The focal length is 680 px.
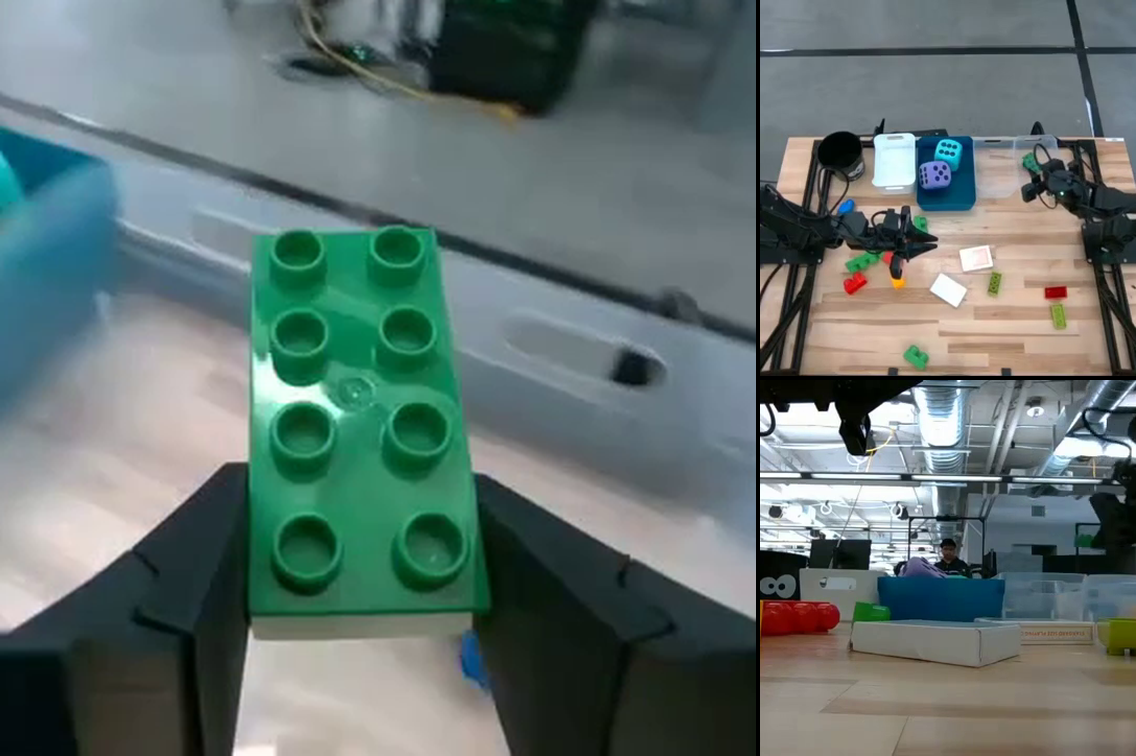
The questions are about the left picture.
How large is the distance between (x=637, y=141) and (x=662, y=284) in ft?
2.77

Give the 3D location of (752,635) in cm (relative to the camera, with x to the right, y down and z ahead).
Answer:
(3.3, 2.3, 6.5)

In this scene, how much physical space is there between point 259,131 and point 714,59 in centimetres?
208.9

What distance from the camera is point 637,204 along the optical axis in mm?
2227

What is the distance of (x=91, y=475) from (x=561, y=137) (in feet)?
8.29

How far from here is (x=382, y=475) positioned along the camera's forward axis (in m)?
0.10

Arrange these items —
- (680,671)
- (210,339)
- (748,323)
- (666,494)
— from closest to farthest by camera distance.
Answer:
(680,671), (666,494), (210,339), (748,323)

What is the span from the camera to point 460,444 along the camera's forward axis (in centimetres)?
10.3

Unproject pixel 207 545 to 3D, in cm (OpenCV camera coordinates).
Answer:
(-1.9, 1.9, 7.6)

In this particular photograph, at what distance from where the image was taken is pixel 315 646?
0.23 meters

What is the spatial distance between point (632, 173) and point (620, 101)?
57.4 centimetres

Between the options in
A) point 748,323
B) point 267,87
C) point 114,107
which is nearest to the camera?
point 748,323

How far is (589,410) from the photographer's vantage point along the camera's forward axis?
0.908 ft

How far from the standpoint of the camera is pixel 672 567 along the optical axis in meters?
0.27

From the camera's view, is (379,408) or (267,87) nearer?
(379,408)

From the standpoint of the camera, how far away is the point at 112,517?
254 millimetres

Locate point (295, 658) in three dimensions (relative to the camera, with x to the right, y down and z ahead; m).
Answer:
(-0.028, 0.093, 0.227)

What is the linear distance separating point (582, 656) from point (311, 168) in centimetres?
224.3

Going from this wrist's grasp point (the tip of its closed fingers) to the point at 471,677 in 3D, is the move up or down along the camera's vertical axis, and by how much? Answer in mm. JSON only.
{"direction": "down", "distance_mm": 76}

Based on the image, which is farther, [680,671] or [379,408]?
[379,408]

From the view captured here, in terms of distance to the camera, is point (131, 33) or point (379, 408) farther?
point (131, 33)

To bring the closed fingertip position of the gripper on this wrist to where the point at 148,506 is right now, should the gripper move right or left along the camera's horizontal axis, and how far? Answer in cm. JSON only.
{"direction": "left", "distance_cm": 8.7}

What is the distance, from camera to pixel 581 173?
7.665 feet

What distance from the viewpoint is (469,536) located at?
9.2 cm

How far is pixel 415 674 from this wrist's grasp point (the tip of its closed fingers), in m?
0.14

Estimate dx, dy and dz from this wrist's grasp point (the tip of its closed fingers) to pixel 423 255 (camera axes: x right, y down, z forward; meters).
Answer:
(0.010, -0.039, 0.007)

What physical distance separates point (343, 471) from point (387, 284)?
0.04 meters
